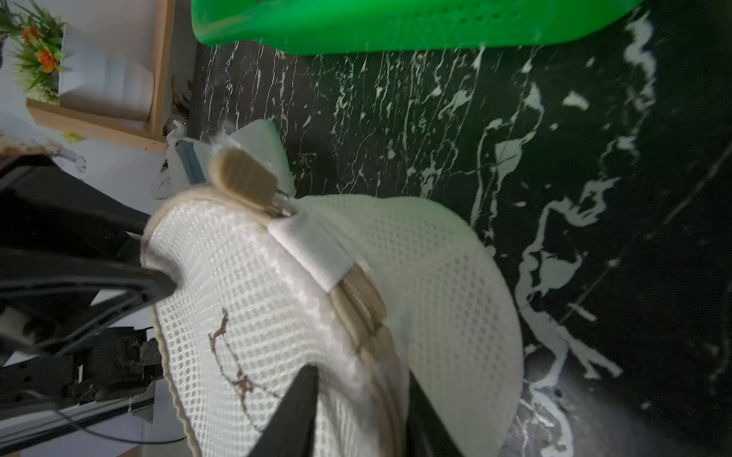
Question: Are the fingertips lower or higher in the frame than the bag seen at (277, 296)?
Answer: lower

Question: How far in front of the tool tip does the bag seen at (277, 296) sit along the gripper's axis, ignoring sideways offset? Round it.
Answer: 1 centimeter

